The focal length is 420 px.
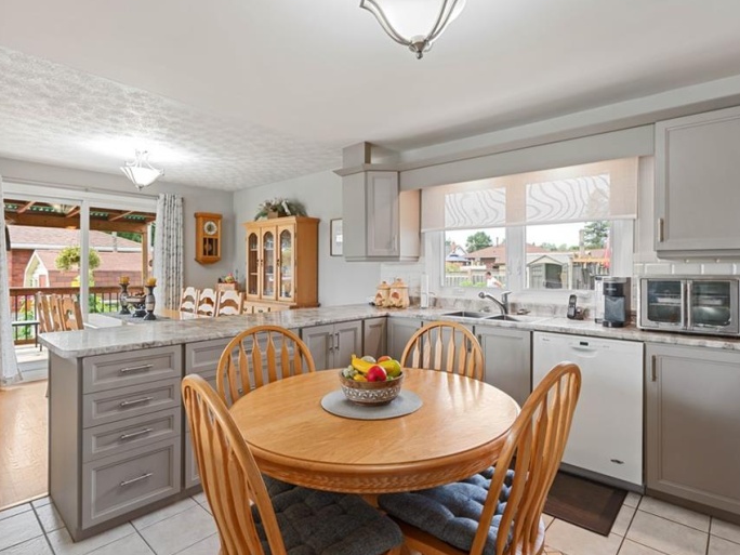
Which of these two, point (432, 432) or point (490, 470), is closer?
point (432, 432)

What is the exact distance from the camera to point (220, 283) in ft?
19.9

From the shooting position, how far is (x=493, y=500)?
1052mm

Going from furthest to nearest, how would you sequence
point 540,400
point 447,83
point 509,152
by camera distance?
point 509,152
point 447,83
point 540,400

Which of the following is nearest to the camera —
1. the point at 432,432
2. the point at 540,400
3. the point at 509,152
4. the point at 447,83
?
the point at 540,400

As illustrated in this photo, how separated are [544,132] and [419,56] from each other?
191 cm

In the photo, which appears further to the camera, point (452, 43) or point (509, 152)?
point (509, 152)

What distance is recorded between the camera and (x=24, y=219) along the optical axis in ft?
16.3

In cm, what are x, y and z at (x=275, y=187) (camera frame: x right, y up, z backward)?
(-126, 120, -572)

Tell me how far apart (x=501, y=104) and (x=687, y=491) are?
2.55 metres

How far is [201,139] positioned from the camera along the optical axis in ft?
12.8

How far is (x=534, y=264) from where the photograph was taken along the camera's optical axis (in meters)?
3.31

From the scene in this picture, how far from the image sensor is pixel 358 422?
1.40 m

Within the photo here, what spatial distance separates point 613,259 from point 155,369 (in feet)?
9.69

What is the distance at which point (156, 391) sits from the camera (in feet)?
7.28

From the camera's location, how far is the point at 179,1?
1812 millimetres

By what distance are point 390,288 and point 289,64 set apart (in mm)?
2068

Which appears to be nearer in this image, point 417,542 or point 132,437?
point 417,542

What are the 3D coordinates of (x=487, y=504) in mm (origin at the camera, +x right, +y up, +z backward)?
(305, -590, -1063)

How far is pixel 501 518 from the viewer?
1.15 metres

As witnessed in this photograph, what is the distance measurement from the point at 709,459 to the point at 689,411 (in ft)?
0.79

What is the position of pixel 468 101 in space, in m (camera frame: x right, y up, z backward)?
(0.67, 1.19, -2.83)

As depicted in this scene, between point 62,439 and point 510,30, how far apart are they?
297 cm
